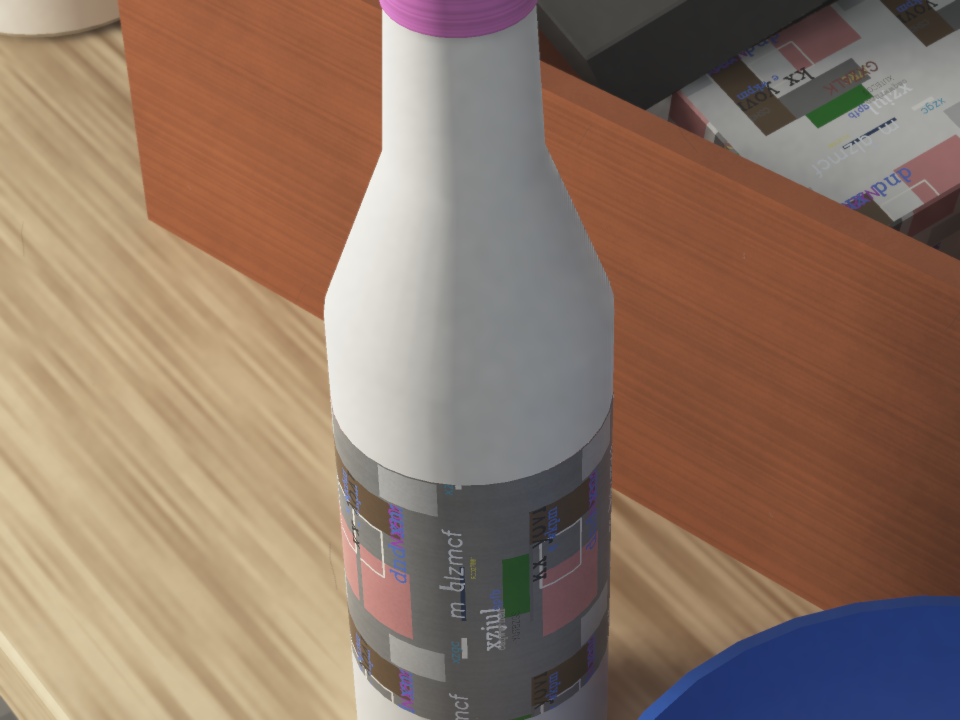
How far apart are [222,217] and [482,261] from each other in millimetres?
263

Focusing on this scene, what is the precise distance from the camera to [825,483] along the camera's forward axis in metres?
0.613

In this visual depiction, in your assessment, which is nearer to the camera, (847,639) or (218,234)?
(847,639)

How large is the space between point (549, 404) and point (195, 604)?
17.5 cm

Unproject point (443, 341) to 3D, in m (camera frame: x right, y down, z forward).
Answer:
(-0.007, -0.004, 0.493)

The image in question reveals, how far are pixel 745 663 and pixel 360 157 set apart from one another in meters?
0.195

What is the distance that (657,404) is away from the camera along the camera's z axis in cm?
64.2

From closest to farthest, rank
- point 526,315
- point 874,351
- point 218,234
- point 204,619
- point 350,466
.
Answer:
1. point 526,315
2. point 350,466
3. point 874,351
4. point 204,619
5. point 218,234

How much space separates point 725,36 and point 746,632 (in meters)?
0.152

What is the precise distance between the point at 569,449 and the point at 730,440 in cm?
12.2

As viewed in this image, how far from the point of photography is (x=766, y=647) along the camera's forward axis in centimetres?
55.2

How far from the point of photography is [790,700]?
562 mm

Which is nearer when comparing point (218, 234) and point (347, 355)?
point (347, 355)

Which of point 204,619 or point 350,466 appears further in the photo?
point 204,619

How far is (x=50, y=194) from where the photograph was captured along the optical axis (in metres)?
0.777

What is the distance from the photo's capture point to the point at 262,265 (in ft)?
2.415

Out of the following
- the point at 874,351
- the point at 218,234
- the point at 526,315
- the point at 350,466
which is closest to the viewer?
the point at 526,315

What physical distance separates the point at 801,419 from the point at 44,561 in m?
0.202

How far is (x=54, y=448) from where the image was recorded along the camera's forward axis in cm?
69.1

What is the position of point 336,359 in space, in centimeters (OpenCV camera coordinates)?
(-2.9, 0.0, 51.2)

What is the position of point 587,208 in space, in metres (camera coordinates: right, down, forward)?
(0.026, -0.037, 0.620)

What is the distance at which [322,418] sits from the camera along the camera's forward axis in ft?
2.290

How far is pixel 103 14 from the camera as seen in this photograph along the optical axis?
839mm
